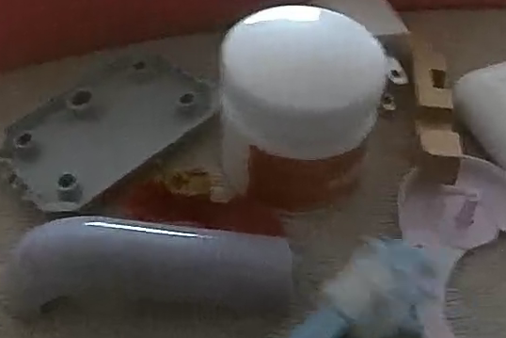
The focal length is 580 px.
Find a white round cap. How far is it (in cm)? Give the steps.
Position in the image: (303, 72)
Edges: (221, 56), (379, 98)
Apparent span = √((379 − 221)² + (98 − 56)²) = 163 px
Actual span ≈ 3.9 cm
Depth = focal length × actual span / apparent span = 580 × 3.9 / 163 = 13.9 cm
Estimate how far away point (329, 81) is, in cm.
13.0
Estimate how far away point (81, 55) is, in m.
0.19
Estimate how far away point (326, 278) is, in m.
0.15
